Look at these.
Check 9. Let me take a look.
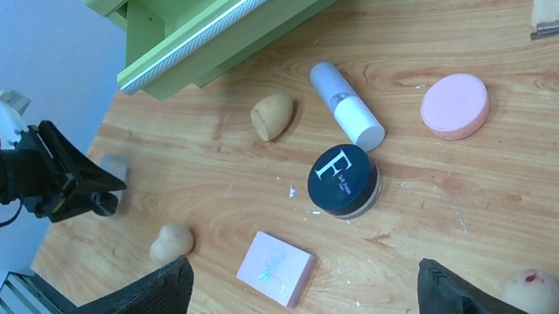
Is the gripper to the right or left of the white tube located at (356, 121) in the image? Left
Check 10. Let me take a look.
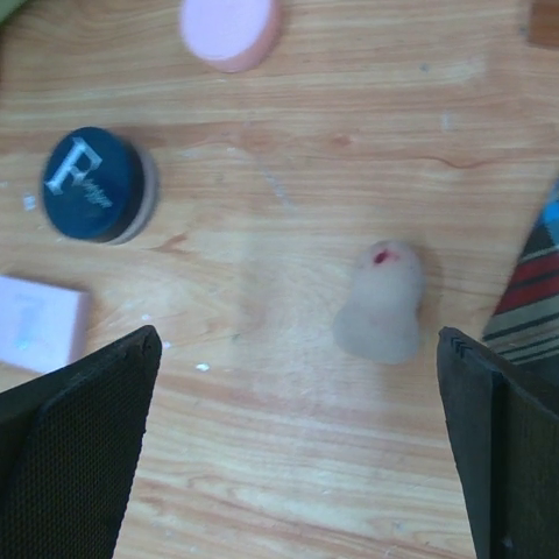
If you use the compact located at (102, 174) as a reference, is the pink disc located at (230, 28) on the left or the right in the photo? Right
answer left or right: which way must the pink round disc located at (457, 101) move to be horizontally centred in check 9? Left
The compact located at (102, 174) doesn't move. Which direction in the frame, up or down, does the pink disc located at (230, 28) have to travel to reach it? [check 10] Down
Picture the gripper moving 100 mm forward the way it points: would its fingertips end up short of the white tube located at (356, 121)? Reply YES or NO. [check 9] YES
